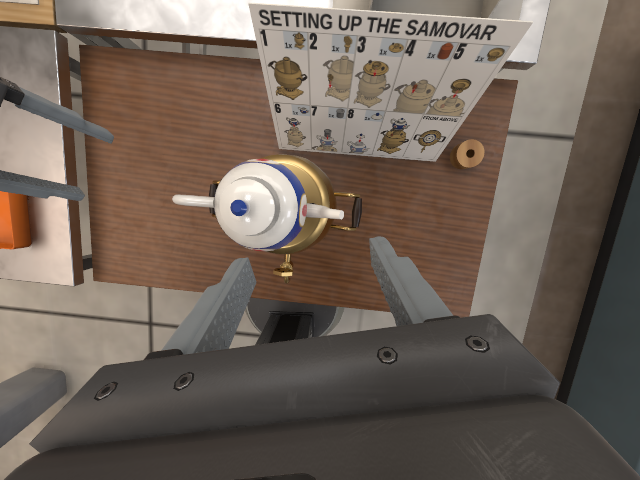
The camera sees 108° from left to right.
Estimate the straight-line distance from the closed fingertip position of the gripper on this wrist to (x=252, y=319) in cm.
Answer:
116.6

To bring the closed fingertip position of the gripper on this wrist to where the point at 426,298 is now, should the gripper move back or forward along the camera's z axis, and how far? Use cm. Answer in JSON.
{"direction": "back", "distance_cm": 6.5}

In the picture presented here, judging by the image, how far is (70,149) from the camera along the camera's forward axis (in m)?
0.622

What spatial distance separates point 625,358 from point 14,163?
2444mm

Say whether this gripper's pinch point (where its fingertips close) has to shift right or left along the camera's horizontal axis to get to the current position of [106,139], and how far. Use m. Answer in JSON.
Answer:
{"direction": "left", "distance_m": 0.248}

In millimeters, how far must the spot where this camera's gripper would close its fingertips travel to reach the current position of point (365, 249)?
533

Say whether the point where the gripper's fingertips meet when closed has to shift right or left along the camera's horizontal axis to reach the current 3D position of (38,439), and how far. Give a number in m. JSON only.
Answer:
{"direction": "left", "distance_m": 0.055}

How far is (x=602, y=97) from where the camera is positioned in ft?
3.955

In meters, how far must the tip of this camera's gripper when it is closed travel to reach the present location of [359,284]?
0.558

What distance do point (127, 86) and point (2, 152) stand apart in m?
0.369

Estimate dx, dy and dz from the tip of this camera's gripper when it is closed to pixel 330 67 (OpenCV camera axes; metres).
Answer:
(0.025, -0.327, 0.270)

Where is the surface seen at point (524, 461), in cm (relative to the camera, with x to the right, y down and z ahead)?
(3.0, 3.3, 3.4)

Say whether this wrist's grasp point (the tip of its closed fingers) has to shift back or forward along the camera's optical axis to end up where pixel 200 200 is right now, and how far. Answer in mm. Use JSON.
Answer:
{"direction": "forward", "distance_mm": 119}

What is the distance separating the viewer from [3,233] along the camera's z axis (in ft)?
2.110

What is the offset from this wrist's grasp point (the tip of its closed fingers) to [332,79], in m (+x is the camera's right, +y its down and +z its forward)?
(0.030, -0.319, 0.289)

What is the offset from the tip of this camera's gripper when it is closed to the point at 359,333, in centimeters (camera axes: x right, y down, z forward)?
(1.7, 1.1, -9.0)

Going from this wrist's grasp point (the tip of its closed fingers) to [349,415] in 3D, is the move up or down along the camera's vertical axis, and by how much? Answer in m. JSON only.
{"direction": "down", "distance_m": 0.021}

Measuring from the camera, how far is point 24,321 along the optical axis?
153.4 cm

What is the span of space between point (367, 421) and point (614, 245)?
189.0cm

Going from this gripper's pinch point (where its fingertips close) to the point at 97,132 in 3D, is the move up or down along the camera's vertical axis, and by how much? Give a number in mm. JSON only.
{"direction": "up", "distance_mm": 137}
